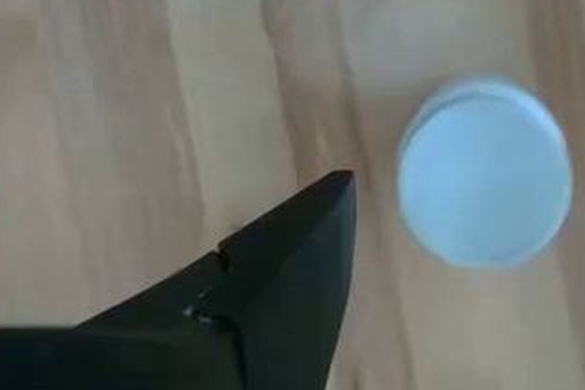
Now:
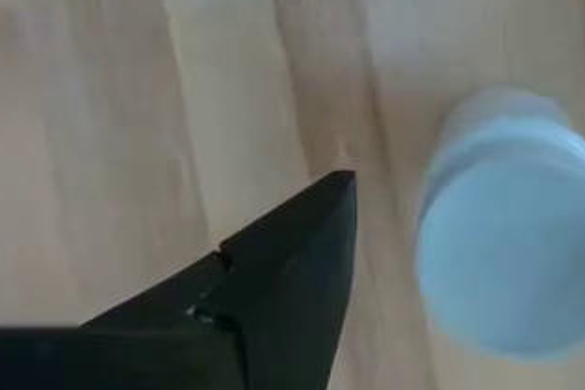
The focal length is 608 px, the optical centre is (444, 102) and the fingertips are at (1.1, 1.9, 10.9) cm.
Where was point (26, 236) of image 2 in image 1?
[37, 218]
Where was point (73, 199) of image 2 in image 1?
[81, 183]
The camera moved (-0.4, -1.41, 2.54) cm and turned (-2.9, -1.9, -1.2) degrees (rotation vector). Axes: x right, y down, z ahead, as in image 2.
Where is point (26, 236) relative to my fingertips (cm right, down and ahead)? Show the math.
In image 1: (37, 218)
Lens distortion: small
Without the rotation = (37, 218) rotated by (2.9, 1.9, 1.2) degrees = (67, 176)
Parallax in y = 176 − 236 = -60 px
Pixels from centre = 176 − 102 = 74 px
Depth = (focal length × move down − pixels from centre × move ahead) / parallax = (608 × (-1.41) − 74 × 2.54) / (-60) = (-857.28 − 187.96) / (-60) = -1045.24 / (-60) = 17.4 cm
Right of the camera = (x − centre x) × depth / focal length = (26 − 444) × 17.4 / 608 = -12.0 cm
Down from the camera = (y − centre y) × depth / focal length = (236 − 102) × 17.4 / 608 = 3.8 cm
Offset = (right, down, depth) − fingertips = (-12.0, 3.8, 17.4) − (1.1, 1.9, 10.9) = (-13.1, 1.9, 6.5) cm
Between the fingers? no
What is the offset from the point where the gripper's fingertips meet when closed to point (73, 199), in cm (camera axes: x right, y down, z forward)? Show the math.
In image 1: (81, 183)
Lens distortion: small
Without the rotation = (81, 183) rotated by (2.9, 1.9, 1.2) degrees = (108, 143)
Parallax in y = 143 − 199 = -56 px
Pixels from centre = 143 − 102 = 41 px
Depth = (focal length × move down − pixels from centre × move ahead) / parallax = (608 × (-1.41) − 41 × 2.54) / (-56) = (-857.28 − 104.14) / (-56) = -961.42 / (-56) = 17.2 cm
Right of the camera = (x − centre x) × depth / focal length = (73 − 444) × 17.2 / 608 = -10.5 cm
Down from the camera = (y − centre y) × depth / focal length = (199 − 102) × 17.2 / 608 = 2.7 cm
Offset = (right, down, depth) − fingertips = (-10.5, 2.7, 17.2) − (1.1, 1.9, 10.9) = (-11.6, 0.8, 6.3) cm
Between the fingers? no
